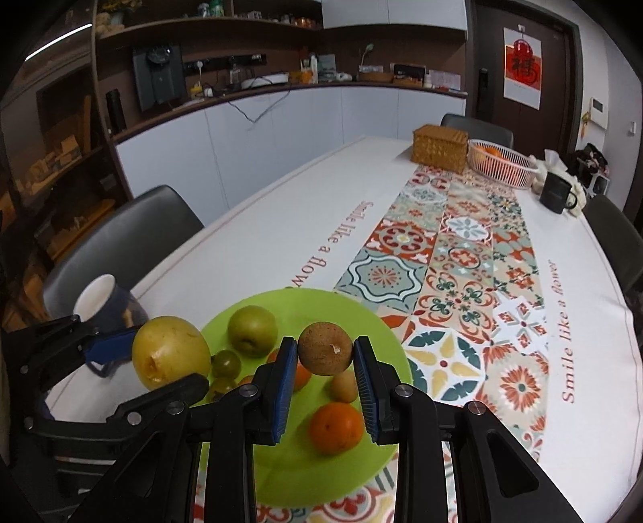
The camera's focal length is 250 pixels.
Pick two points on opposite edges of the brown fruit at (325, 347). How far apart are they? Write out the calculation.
Physical size ≈ 2.8 cm
Edge pixels: (325, 321), (325, 376)
Apparent size = 376 − 321 = 55 px
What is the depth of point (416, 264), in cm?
32.8
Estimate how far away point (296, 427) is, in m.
0.184
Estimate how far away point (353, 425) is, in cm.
15.4
